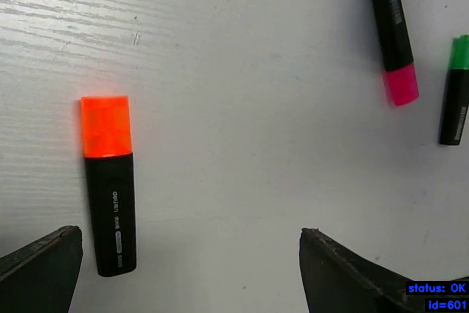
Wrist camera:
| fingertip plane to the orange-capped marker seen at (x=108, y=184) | 6.0 centimetres |
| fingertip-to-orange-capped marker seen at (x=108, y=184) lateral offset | Left 4.7 centimetres |
